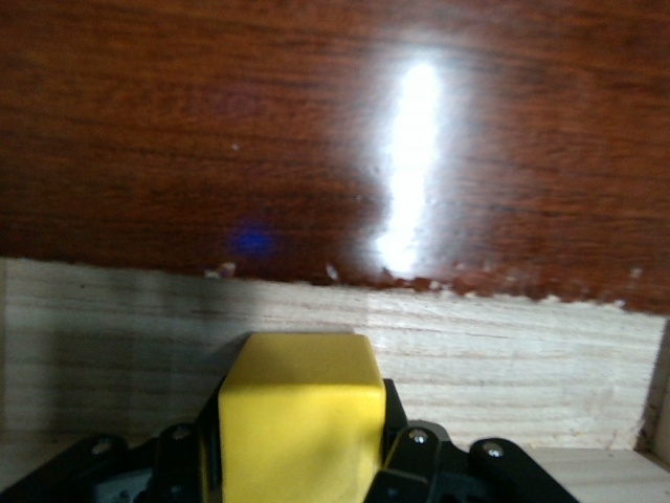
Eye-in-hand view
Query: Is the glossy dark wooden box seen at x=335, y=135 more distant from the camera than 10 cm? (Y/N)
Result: N
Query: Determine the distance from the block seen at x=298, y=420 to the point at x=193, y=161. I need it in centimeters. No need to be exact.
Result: 8 cm
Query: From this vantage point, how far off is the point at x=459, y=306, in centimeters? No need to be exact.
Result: 18 cm
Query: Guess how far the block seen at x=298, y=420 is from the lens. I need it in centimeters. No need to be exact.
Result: 12 cm
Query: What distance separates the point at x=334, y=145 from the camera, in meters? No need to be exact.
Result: 0.08 m
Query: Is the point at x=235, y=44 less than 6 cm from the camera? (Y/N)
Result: N
